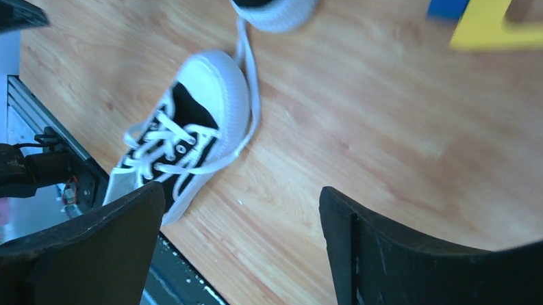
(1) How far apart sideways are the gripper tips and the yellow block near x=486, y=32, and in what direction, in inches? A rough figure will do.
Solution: 6 inches right to line up with the yellow block near x=486, y=32.
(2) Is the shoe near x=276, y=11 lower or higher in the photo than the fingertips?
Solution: The shoe near x=276, y=11 is higher in the photo.
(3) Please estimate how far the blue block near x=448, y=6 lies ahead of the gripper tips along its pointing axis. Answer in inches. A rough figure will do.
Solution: 4 inches along the approach axis.
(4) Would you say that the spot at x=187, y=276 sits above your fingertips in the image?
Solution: No.
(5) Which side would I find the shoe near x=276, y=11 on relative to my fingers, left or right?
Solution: Right, that's it.
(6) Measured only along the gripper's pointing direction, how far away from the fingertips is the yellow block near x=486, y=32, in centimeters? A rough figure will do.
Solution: Close to 9 centimeters.
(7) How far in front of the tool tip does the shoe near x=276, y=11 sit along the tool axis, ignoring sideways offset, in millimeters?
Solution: Something like 156 millimeters.
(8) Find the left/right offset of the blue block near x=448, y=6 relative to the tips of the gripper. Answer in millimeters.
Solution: Just about 128 millimeters right.
